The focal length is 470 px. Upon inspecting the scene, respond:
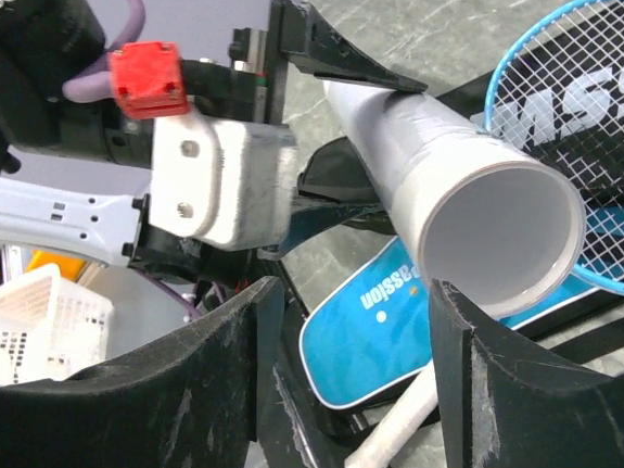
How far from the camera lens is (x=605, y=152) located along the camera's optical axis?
0.31 m

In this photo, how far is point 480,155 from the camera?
0.566 feet

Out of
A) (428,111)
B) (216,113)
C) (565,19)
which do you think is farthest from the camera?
(565,19)

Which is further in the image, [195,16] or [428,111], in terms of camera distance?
[195,16]

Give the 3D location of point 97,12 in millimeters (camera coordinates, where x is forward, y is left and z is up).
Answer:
(616, 263, 274)

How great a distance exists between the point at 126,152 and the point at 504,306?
0.621 feet

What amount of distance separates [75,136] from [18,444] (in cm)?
21.1

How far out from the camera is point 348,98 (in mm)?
336

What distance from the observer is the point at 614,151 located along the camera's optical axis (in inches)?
12.18

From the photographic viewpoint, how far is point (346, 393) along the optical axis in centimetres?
42.8

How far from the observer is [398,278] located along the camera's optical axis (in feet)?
1.41

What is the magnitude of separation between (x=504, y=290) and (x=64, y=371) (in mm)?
742

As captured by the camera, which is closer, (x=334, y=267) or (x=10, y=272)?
(x=334, y=267)

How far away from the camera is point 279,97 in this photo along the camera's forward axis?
0.21 meters

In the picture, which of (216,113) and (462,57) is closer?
(216,113)

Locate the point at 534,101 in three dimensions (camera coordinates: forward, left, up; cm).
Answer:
(37.4, -18.7, 11.2)

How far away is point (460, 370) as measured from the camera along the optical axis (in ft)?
0.29

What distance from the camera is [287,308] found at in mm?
532

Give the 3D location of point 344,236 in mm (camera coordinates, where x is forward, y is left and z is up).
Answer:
(504, -36, -2)

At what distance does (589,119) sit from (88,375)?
0.37 metres

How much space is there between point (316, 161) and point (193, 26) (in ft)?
1.05

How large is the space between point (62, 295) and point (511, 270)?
2.376 ft

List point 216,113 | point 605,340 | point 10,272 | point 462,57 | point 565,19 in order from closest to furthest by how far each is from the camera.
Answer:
point 216,113 < point 605,340 < point 565,19 < point 462,57 < point 10,272
